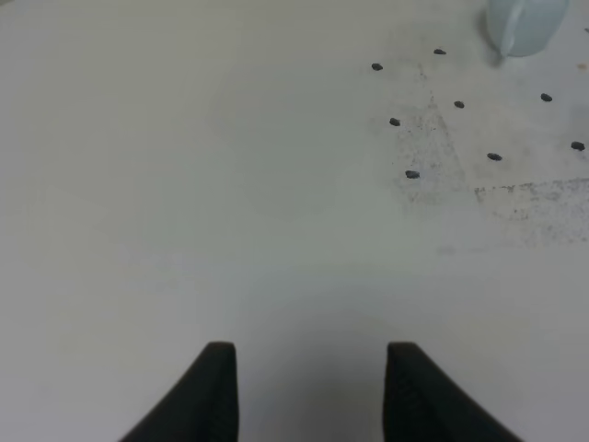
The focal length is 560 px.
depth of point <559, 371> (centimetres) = 34.6
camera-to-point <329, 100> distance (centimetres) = 51.6
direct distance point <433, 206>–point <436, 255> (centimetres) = 4.4
